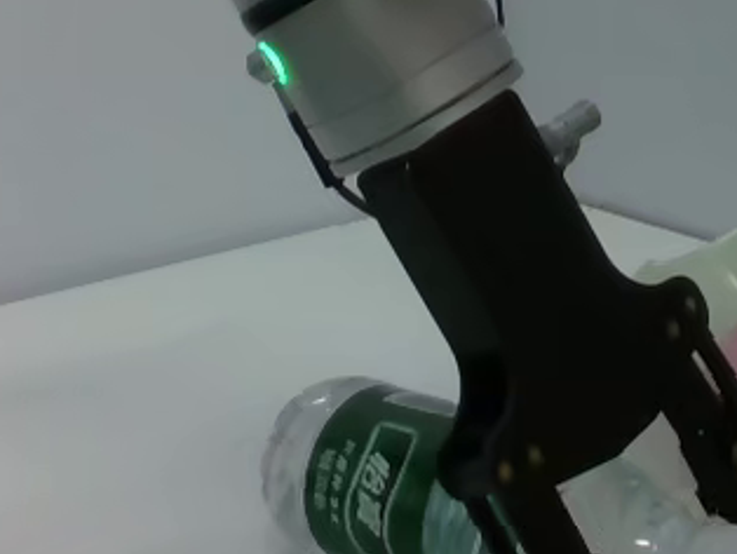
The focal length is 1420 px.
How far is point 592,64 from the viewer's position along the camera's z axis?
865 mm

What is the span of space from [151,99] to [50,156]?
0.226 ft

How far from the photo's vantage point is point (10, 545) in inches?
21.36

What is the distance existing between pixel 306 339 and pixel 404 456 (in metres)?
0.294

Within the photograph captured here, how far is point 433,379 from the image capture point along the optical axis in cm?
64.6

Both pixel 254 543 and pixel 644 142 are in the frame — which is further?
pixel 644 142

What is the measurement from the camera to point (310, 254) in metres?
0.880

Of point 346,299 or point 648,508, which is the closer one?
point 648,508

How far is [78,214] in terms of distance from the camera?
88.1cm

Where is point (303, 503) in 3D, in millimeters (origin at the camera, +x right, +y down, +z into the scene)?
(-20, 73, 465)

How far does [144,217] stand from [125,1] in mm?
134

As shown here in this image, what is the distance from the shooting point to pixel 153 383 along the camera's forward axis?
69.1cm

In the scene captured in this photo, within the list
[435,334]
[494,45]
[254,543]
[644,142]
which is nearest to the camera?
[494,45]

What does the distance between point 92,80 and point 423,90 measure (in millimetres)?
562

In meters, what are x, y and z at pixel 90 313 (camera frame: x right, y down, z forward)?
(-0.156, 0.020, 0.818)

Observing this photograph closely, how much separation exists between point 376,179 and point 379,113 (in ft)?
0.055

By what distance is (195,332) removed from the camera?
0.759 m

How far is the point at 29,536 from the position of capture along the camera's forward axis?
54.9 cm

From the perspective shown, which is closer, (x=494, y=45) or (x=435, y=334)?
(x=494, y=45)

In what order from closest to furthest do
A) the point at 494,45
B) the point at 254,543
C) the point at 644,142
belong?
the point at 494,45 → the point at 254,543 → the point at 644,142

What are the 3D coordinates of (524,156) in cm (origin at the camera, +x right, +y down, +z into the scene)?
(3.8, -3.0, 34.6)

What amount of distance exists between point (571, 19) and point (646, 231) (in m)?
0.147

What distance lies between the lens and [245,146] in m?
0.912
